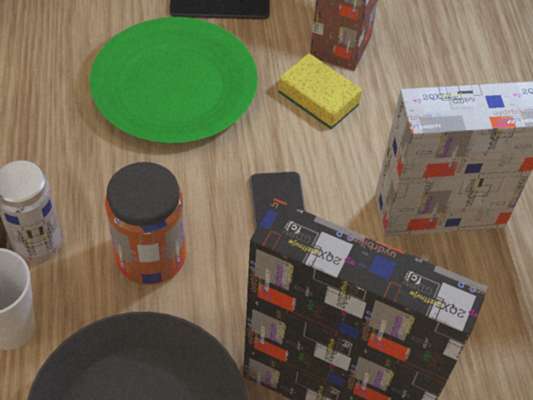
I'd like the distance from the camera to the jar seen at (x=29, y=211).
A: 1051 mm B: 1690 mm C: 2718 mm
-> A
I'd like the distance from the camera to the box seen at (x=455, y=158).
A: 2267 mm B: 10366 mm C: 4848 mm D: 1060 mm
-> D
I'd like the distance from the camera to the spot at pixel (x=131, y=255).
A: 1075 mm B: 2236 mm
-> A
